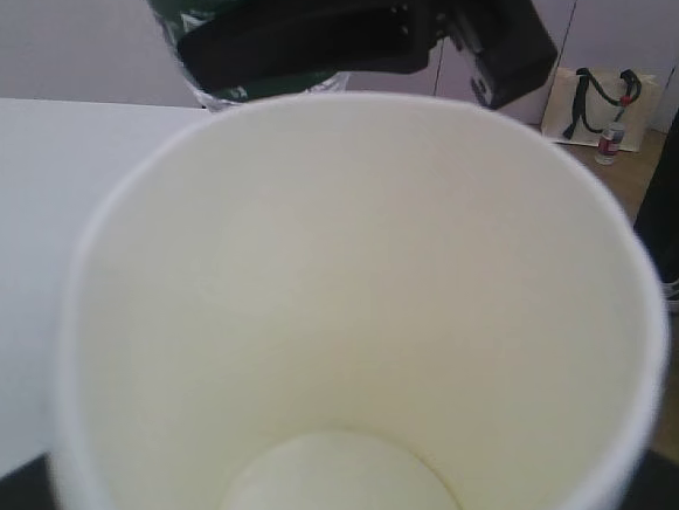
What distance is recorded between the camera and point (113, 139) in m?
0.439

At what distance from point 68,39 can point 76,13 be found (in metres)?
0.042

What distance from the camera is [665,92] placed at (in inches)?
82.15

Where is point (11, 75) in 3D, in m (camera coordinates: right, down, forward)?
(-0.477, -0.261, 0.825)

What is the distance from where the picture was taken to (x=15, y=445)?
239mm

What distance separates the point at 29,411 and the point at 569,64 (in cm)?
209.0

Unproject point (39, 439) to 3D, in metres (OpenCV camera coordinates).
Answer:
(-0.123, 0.075, 0.241)

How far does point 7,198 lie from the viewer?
14.63 inches

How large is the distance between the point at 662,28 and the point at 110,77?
181.4 cm

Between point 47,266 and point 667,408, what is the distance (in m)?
1.291

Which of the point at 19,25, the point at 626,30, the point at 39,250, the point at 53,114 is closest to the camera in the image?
the point at 39,250

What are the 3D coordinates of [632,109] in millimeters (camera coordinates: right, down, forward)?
(1049, -522, 2063)

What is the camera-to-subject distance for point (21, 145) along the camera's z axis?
423 mm

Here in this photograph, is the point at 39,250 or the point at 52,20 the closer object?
the point at 39,250

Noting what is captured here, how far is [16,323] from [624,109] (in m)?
2.187

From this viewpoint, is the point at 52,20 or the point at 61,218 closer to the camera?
the point at 61,218

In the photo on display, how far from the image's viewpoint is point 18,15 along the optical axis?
0.805 metres

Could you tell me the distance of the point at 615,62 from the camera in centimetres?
198.9

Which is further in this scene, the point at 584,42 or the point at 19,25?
the point at 584,42

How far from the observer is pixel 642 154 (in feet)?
6.894

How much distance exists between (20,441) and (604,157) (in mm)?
2156

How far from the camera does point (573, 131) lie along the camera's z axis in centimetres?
210.1

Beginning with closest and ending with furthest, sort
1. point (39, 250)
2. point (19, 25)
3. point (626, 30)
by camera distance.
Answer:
point (39, 250)
point (19, 25)
point (626, 30)
